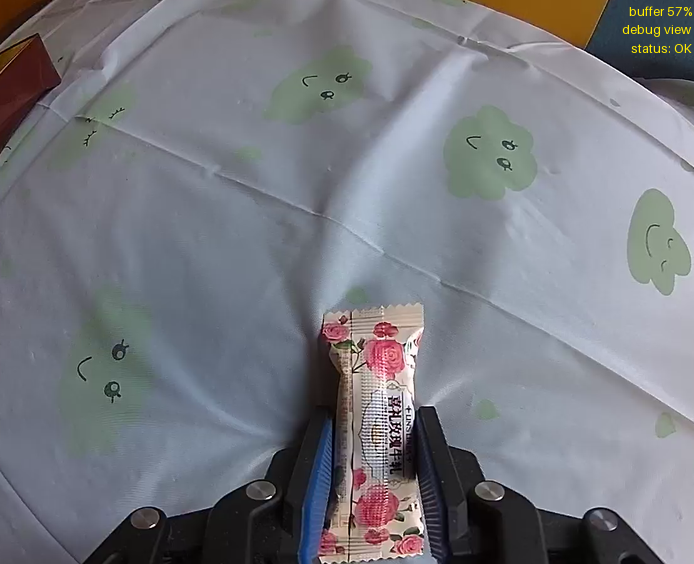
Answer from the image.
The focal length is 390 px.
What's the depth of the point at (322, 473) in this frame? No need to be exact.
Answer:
Around 89 millimetres.
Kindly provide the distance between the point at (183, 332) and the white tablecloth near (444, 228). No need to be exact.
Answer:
About 105 millimetres apart.
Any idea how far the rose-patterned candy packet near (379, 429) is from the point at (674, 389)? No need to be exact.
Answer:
Straight line: 130 millimetres.
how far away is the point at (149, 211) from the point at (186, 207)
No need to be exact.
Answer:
Looks like 18 millimetres.
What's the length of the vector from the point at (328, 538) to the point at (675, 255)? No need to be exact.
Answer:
Straight line: 200 millimetres.
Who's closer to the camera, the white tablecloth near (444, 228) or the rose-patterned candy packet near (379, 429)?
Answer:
Going with the rose-patterned candy packet.
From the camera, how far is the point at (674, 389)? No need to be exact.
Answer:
The point at (674, 389) sits about 114 millimetres away.
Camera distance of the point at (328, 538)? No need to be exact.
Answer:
Roughly 94 millimetres from the viewpoint.
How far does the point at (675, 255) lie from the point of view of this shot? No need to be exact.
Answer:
About 141 millimetres from the camera.
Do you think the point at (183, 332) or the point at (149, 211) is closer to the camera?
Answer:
The point at (183, 332) is in front.
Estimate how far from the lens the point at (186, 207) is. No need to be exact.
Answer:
Around 149 millimetres.
